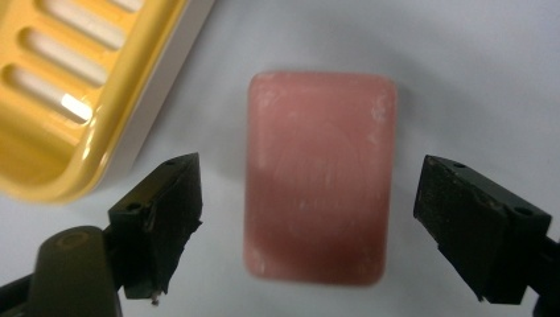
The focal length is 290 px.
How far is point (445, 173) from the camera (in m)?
0.080
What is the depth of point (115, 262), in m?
0.064
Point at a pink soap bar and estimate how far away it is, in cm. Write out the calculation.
Position in the image: (317, 178)
Opposite edges: (315, 282), (323, 73)
Size in pixels = sqrt((323 - 315)^2 + (282 - 73)^2) = 209 px
Actual size: about 7.5 cm
Depth = focal length * actual size / size in pixels = 290 * 7.5 / 209 = 10.4 cm
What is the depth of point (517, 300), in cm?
6.6
